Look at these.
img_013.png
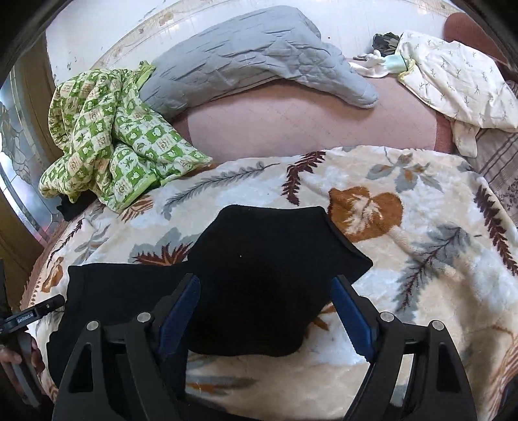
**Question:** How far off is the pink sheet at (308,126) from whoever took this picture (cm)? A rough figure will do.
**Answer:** 39

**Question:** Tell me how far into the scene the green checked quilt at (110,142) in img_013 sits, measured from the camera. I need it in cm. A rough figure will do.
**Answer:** 34

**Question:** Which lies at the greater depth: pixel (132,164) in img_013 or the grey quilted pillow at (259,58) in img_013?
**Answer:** pixel (132,164) in img_013

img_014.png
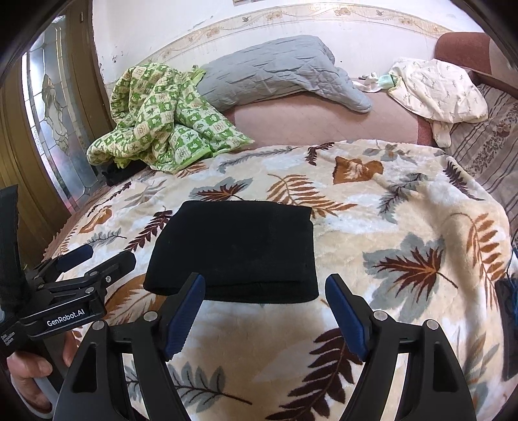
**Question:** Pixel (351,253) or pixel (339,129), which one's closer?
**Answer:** pixel (351,253)

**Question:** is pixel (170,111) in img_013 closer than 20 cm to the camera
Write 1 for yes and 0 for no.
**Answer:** 0

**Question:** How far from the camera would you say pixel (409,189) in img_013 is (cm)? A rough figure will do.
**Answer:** 26

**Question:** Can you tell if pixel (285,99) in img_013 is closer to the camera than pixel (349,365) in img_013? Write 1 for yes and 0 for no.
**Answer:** 0

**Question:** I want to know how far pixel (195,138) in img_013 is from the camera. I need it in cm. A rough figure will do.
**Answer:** 45

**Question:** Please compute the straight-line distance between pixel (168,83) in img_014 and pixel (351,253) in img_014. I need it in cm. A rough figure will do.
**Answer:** 71

